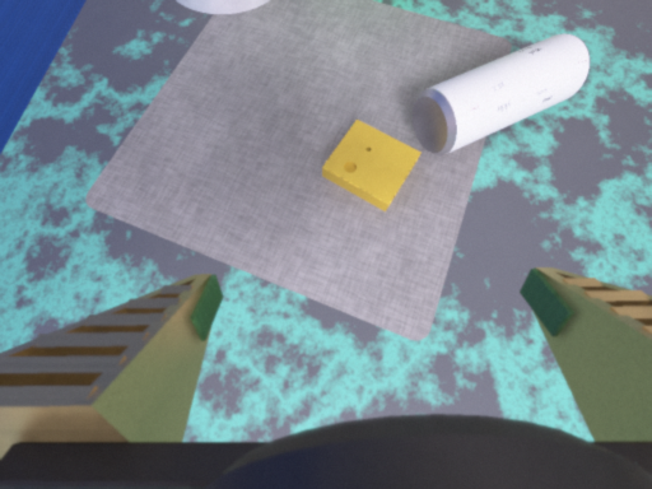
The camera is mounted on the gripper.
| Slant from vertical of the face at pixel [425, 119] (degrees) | 0 |
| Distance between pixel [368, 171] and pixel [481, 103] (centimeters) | 9.4 |
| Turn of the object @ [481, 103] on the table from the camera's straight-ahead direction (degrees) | 64 |
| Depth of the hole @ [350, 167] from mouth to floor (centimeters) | 0.5 |
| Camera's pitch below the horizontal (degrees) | 73 |
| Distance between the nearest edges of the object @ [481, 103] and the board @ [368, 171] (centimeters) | 1.0 |
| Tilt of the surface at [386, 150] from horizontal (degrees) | 0 |
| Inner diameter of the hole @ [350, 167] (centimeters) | 1.0 |
